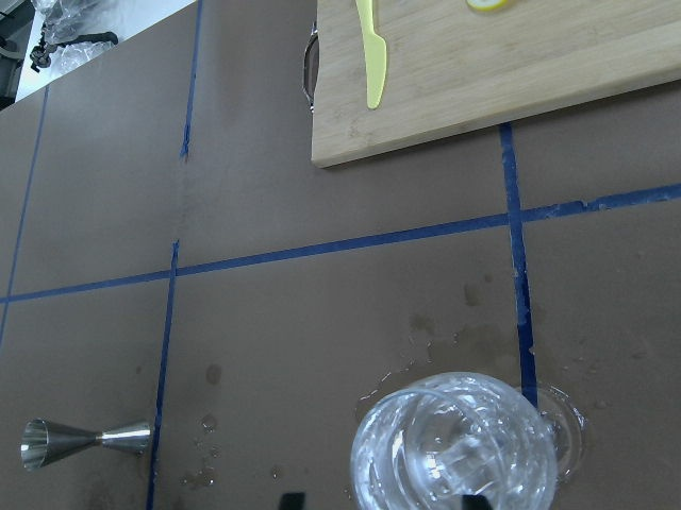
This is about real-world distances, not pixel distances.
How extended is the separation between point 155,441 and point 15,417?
31.5 cm

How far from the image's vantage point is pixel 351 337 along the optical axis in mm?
441

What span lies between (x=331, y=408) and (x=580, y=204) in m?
0.264

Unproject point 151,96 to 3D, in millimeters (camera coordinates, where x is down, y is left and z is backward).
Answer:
(-227, 274, -708)

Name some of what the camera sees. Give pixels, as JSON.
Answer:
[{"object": "glass", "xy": [455, 457]}]

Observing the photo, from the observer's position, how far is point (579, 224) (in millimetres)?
361

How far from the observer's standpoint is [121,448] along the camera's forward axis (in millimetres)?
533

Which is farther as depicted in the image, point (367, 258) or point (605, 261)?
point (367, 258)

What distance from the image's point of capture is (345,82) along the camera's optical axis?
494 millimetres

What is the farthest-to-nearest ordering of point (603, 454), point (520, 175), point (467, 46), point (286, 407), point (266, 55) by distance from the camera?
point (266, 55) > point (286, 407) > point (467, 46) > point (520, 175) > point (603, 454)

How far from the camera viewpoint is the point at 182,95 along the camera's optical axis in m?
0.668

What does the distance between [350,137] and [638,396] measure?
0.316 m

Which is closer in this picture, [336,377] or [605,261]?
[605,261]

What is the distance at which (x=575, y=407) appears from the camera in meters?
0.336

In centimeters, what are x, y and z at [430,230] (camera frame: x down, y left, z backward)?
(-2.0, -7.6, -42.4)

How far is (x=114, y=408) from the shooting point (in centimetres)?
59.4

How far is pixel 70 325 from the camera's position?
0.683m

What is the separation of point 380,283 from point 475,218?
9.9cm
